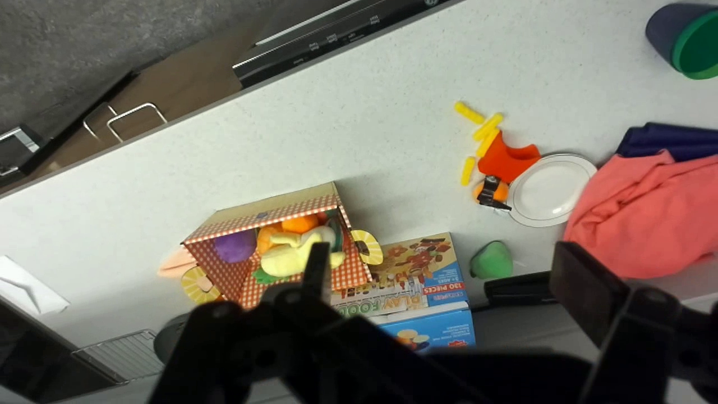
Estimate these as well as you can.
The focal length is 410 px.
The distance from the camera to the spot at pixel <389, 310> is 66.3 centimetres.
Measured from the camera, the spot at pixel <244, 182> is 70.7 centimetres away.
In this image, the depth of the spot at pixel <389, 174> is roughly 70.2 centimetres.
Between the spot at pixel <270, 48> and the spot at pixel <281, 299>, the one lying at greater depth is the spot at pixel <270, 48>.
The z-distance from the camera to the spot at pixel <444, 126> is 64.8 centimetres.
In camera coordinates, the spot at pixel <384, 65> has a depth of 58.8 centimetres.
The actual distance between the spot at pixel <281, 299> and the spot at pixel <389, 310> is close to 57.3 centimetres.
